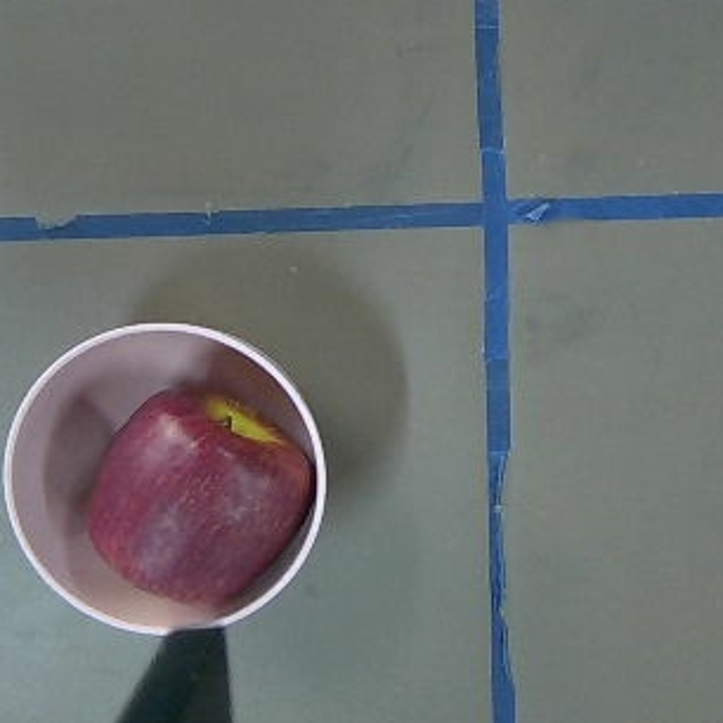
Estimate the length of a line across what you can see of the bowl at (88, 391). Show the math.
Real size: about 11.9 cm
Edge pixels: (5, 479), (324, 479)
Apparent size = 324 - 5 = 319 px
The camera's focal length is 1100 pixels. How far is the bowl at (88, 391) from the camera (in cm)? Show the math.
Depth = focal length * real size / apparent size = 1100 * 11.9 / 319 = 41.0 cm
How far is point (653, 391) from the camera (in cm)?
46.2
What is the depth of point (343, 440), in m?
0.465
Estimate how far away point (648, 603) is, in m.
0.472
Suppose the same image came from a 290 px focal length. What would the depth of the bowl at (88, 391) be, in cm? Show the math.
Depth = focal length * real size / apparent size = 290 * 11.9 / 319 = 10.8 cm
